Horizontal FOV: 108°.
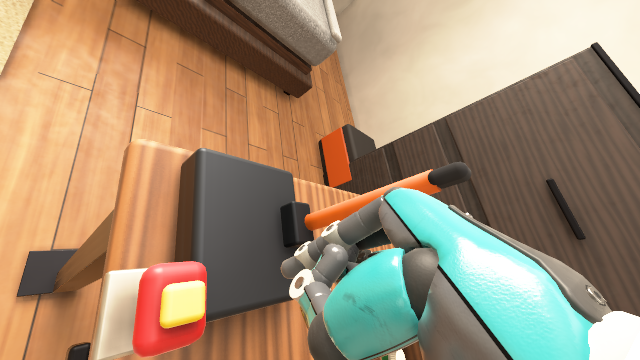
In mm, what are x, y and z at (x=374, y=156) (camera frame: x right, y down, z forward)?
(348, -150, 1500)

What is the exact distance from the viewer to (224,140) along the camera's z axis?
122.5 cm

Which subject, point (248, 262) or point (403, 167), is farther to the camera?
point (403, 167)

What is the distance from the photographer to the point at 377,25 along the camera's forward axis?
8.767 feet

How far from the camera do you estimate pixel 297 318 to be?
30.7cm

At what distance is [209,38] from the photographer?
1.26 m

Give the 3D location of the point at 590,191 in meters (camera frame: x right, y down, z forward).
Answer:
(1.004, 0.043, 0.872)

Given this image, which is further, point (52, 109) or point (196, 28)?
point (196, 28)

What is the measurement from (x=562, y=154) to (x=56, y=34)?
195.7 cm

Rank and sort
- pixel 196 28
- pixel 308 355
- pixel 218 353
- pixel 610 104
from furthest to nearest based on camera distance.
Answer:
pixel 196 28 → pixel 610 104 → pixel 308 355 → pixel 218 353

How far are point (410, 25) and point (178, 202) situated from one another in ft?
9.45

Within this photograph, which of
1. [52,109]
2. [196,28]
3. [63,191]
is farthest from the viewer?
[196,28]

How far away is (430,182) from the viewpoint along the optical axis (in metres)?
0.19

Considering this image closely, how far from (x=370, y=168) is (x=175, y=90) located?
1.14 metres

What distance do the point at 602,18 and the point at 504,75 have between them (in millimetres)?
540

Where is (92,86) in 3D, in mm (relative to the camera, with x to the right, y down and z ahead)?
(-838, -345, 866)

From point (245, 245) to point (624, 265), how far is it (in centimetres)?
125.4

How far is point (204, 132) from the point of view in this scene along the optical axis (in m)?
1.15

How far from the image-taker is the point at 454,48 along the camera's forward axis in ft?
6.75

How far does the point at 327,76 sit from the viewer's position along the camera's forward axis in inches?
99.41

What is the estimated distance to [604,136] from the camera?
874 millimetres

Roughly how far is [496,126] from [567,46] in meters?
1.15

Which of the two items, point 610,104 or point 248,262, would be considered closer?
point 248,262
